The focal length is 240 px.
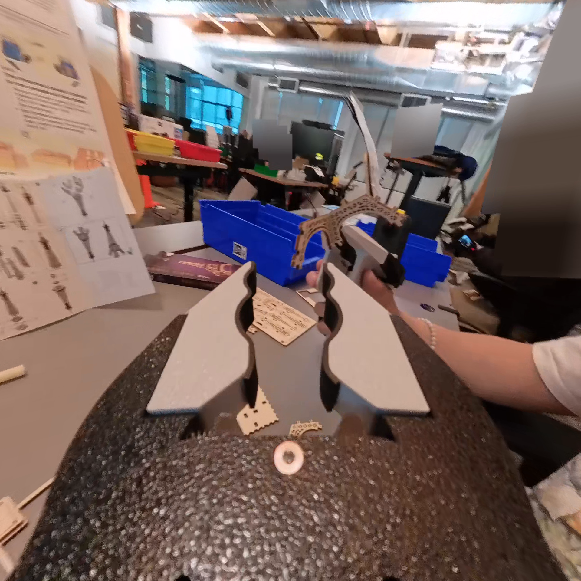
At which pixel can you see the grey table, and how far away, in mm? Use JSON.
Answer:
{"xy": [79, 345], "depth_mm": 274}

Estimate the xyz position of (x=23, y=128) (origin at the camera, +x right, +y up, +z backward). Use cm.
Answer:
(-32.4, 19.7, -29.6)

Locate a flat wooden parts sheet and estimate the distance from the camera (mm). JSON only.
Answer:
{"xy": [283, 315], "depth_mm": 412}

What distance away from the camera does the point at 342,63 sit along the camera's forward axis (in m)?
4.704

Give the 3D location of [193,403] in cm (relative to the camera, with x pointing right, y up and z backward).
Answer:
(-2.6, -3.0, -6.4)

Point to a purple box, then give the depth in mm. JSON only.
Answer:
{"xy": [188, 267], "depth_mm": 454}

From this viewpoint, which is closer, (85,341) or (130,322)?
(85,341)

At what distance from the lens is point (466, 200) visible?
12.226 feet

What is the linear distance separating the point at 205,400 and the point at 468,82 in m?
6.280

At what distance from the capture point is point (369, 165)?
1057mm

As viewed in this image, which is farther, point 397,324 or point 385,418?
point 397,324

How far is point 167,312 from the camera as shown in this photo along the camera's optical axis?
35.6 centimetres

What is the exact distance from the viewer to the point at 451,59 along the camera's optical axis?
13.058 feet

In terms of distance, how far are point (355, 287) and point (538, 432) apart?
0.441 m

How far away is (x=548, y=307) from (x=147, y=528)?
117.9cm

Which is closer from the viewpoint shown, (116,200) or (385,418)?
(385,418)

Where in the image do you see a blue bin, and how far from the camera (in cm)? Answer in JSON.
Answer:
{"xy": [261, 241], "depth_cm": 49.1}

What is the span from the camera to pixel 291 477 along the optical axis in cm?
4.7

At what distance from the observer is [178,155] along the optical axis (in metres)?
1.983

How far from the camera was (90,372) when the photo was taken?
0.249 metres

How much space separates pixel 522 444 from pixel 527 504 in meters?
0.414
